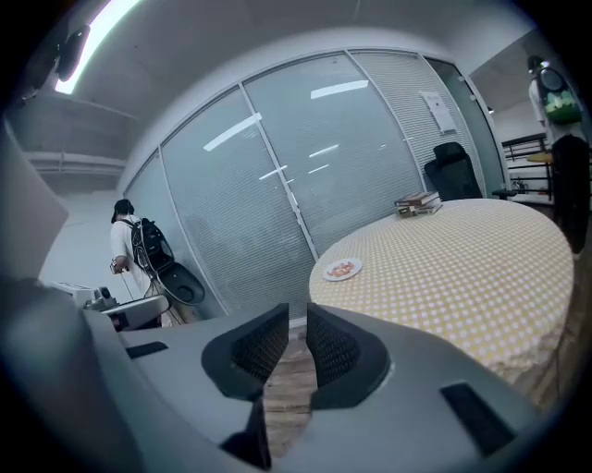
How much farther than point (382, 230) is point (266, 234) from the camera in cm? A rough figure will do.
41 cm
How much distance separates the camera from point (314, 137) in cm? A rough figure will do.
92 cm
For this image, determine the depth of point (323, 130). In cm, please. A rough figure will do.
91 cm
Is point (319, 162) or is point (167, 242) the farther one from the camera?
point (167, 242)
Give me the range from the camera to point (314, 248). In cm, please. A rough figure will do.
108 cm
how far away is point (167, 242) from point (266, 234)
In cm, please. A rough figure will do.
116 cm
